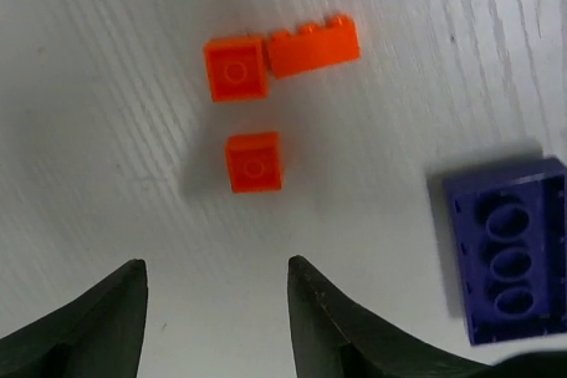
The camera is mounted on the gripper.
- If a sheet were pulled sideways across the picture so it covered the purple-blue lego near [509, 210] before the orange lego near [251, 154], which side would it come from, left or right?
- right
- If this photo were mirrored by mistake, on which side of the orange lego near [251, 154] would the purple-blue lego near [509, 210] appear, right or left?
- left
